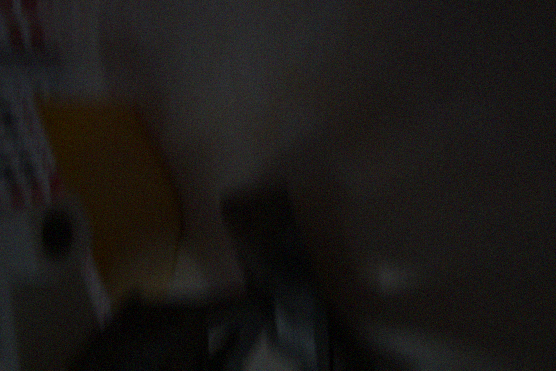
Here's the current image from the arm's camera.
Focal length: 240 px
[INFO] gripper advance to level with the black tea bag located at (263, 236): 3 centimeters.
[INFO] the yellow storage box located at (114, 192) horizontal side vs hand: Left.
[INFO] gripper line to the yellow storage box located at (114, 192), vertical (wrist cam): Up: 2 centimeters.
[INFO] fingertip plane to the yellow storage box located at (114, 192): 8 centimeters.
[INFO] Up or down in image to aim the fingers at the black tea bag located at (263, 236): Up.
